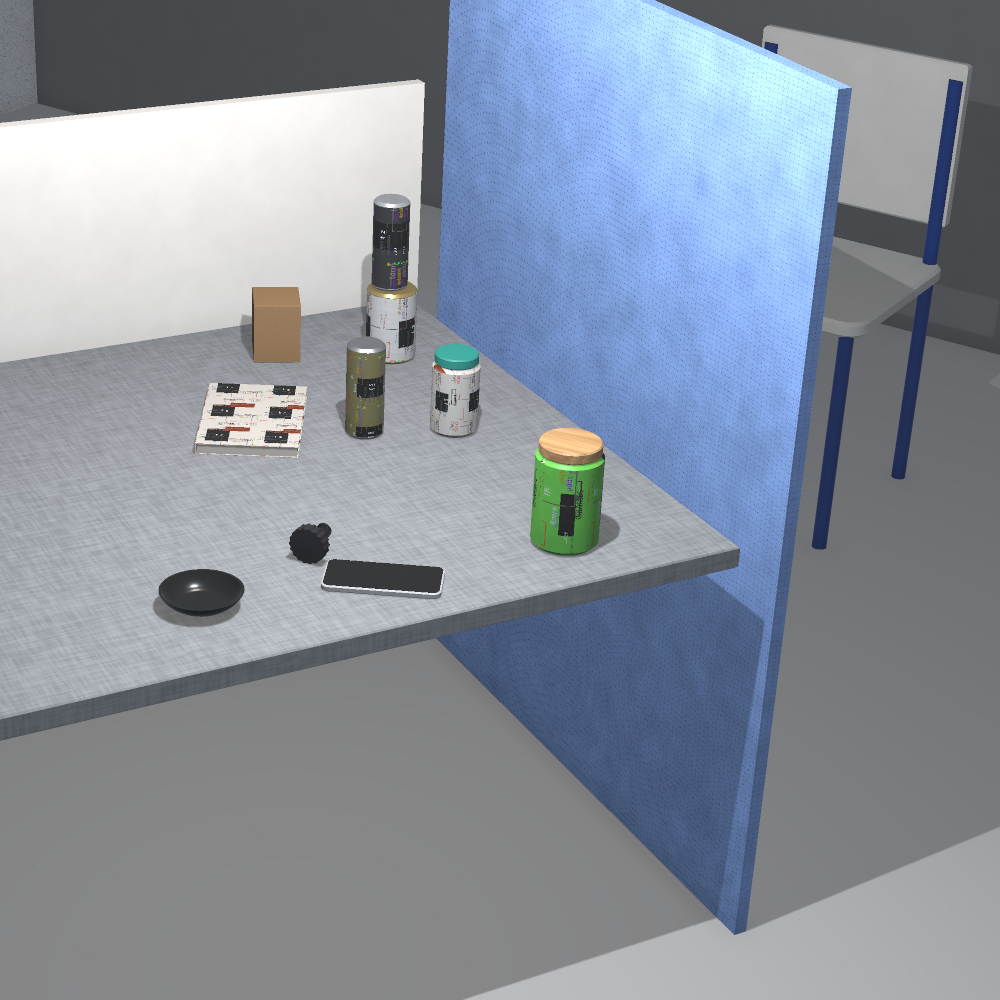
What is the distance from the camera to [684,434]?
116.41 inches

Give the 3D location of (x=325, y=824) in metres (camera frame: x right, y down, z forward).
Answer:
(-0.260, 0.483, 3.266)

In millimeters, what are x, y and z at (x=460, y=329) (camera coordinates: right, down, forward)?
(-63, -270, 3480)

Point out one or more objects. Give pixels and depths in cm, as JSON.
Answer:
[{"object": "can", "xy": [365, 387], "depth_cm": 296.8}, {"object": "bowl", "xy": [201, 592], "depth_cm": 259.7}]

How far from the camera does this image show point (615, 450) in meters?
3.125

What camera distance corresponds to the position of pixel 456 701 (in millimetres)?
3592

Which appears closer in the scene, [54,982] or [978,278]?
[54,982]

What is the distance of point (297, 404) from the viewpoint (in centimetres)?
306.1

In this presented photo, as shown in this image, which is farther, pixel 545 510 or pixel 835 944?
pixel 835 944

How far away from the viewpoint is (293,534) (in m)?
2.671

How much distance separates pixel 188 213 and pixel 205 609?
0.896m

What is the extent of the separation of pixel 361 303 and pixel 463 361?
0.508 meters

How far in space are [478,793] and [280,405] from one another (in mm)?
710

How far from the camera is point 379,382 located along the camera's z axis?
2974mm

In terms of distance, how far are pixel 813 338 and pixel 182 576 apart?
2.674ft

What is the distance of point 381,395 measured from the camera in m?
2.987

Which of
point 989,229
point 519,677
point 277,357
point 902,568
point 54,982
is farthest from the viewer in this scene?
point 989,229

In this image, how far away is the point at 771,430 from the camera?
109.27 inches
